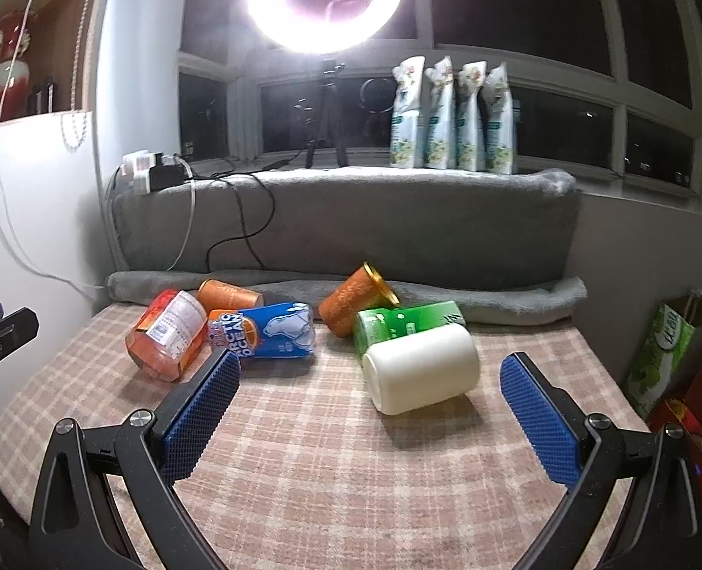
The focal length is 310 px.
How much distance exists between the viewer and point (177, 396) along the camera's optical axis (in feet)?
0.258

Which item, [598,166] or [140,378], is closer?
[140,378]

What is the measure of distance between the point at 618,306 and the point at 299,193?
1.938 ft

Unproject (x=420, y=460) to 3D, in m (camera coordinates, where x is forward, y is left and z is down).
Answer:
(0.233, -0.057, 0.151)

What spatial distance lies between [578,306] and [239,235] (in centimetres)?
51.9

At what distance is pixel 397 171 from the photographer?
42.0cm

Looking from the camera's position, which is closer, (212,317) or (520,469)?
(520,469)

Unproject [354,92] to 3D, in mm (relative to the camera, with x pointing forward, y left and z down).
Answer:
(1036, -4, -730)

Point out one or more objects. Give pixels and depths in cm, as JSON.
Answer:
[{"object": "tripod", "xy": [330, 111], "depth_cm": 45.3}, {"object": "cream-white plastic cup", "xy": [420, 375], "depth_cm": 25.9}, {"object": "rolled grey blanket", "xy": [468, 303], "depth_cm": 38.8}, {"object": "green translucent plastic cup", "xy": [402, 326], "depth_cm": 32.7}]

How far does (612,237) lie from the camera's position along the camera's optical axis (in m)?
0.373

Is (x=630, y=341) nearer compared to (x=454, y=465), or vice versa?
(x=454, y=465)

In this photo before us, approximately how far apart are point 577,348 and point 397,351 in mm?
261

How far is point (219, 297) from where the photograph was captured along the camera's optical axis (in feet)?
1.308

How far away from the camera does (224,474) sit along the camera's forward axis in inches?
8.66

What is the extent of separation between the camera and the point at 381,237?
43.7 cm

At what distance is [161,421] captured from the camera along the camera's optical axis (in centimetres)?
6.8

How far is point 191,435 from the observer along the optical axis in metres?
0.074

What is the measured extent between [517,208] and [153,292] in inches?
23.67
